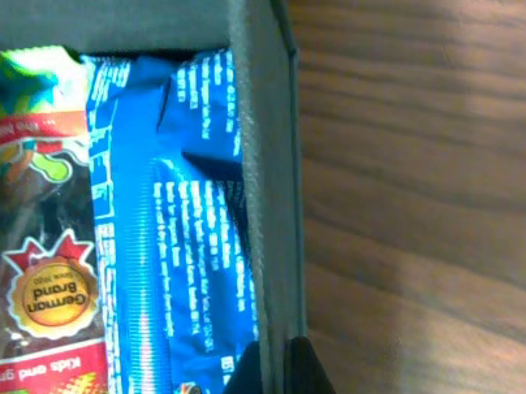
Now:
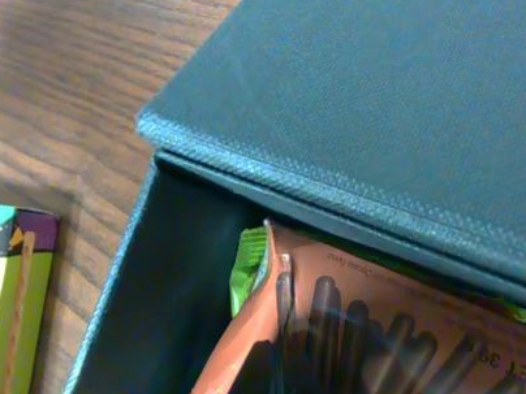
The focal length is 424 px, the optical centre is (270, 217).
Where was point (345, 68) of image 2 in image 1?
out of view
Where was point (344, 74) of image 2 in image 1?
out of view
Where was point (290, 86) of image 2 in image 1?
out of view
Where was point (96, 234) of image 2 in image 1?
out of view
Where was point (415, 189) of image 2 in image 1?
out of view
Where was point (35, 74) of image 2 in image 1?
out of view
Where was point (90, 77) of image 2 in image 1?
out of view
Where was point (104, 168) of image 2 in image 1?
out of view
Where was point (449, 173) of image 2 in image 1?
out of view
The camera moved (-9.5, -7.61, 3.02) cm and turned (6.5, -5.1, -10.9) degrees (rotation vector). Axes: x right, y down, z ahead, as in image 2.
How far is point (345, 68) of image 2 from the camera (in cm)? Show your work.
Same point in image 1: out of view, so can't triangulate
Depth ≈ 7.9 cm
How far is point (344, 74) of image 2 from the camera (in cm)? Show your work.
Same point in image 1: out of view, so can't triangulate
Depth ≈ 7.8 cm
